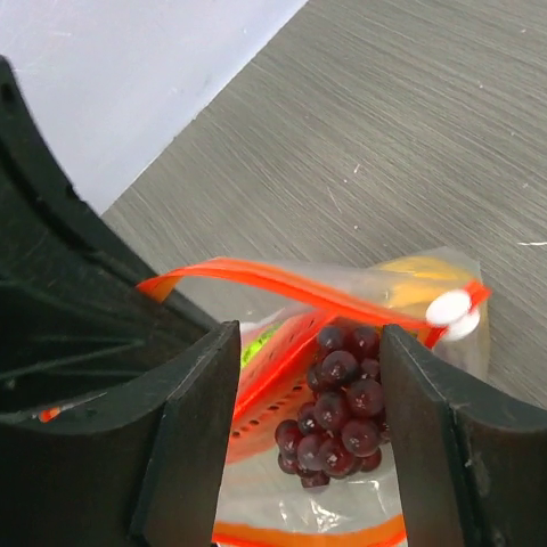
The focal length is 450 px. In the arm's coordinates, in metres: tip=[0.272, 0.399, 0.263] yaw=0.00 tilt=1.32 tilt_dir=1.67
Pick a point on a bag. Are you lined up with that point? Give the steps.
Bag: at (256, 498)
Going straight down, the gripper lands at: (368, 378)
Error right in the image ≈ -0.141 m
Error up in the image ≈ -0.059 m
Image right, in the arm's axes = (cos(yaw), sin(yaw)) = (cos(0.00), sin(0.00)) = (1.000, 0.000)
Image up, in the arm's axes = (-sin(yaw), cos(yaw)) = (0.000, 1.000)
Move = error right * image right + error up * image up = -0.141 * (1.000, 0.000) + (-0.059) * (0.000, 1.000) = (-0.141, -0.059) m
New position = tip + move = (0.272, 0.399) + (-0.141, -0.059) = (0.131, 0.340) m
Distance to move = sqrt((-0.141)^2 + (-0.059)^2) = 0.153 m
Lined up (within 0.02 m)? 0.153 >= 0.02, so no
